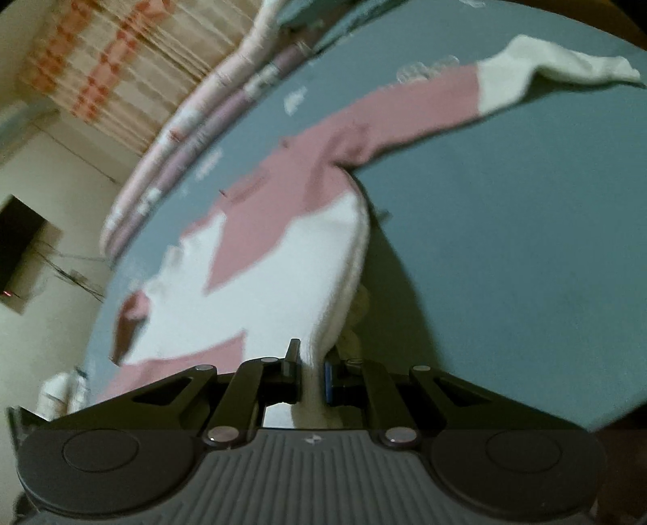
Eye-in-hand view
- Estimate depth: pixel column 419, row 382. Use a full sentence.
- The distance between the camera and pixel column 419, row 382 comes out to 0.083 m.
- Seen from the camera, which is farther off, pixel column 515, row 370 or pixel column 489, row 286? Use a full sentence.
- In this photo, of pixel column 515, row 370 and pixel column 489, row 286, the more distant one is pixel column 489, row 286.
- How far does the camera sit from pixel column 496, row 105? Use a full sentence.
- Relative to the camera, pixel column 496, row 105 sits at a depth of 0.227 m.
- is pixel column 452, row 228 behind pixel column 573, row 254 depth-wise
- yes
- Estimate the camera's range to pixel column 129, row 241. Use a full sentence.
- Along the camera's viewing axis, pixel column 129, row 241 is 1.433 m out.
